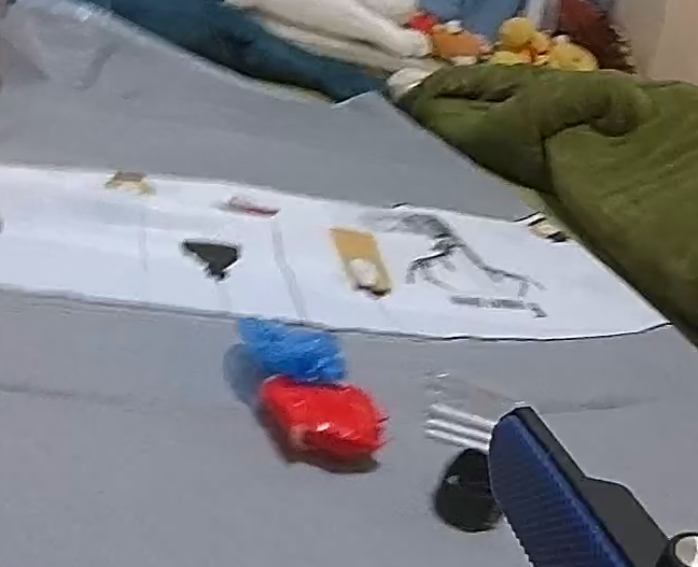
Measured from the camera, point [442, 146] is 120.4 cm away.
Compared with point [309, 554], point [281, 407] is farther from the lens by 7.0 cm.
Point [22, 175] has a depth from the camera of 57.4 cm.
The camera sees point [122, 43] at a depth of 106.2 cm.
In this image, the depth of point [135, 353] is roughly 44.0 cm.
